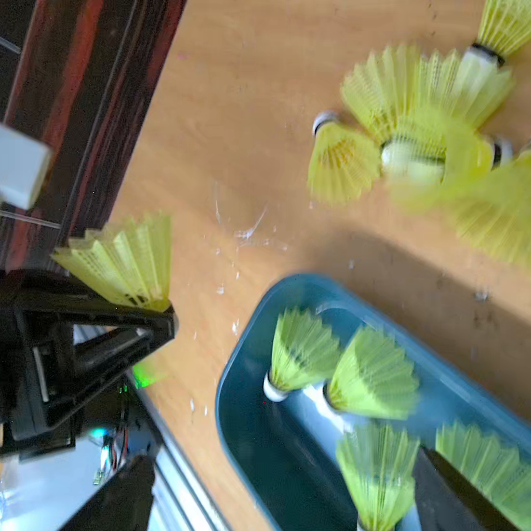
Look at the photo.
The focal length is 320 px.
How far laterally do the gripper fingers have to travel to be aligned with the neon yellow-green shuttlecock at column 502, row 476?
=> Right 13.8 cm.
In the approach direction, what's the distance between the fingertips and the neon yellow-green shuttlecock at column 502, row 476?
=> 6.5 cm.
